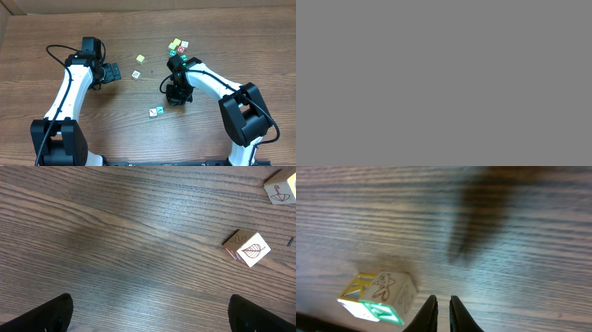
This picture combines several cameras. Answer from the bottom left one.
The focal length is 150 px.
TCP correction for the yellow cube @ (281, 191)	14.6 cm right / 5.8 cm up.
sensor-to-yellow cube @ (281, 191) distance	16.3 cm.
